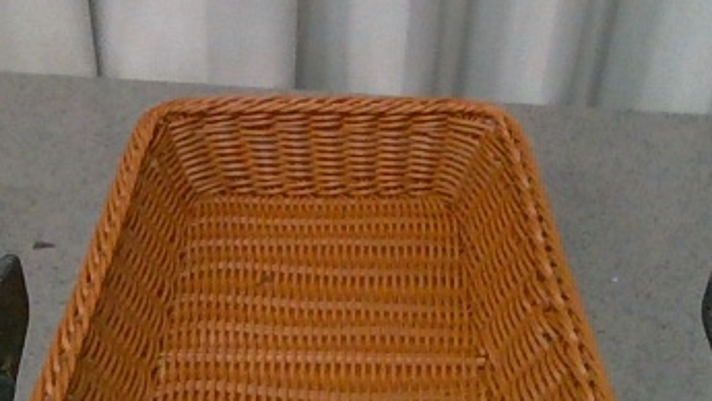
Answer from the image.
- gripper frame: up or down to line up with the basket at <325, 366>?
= down
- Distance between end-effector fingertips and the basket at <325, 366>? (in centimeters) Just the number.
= 34.9
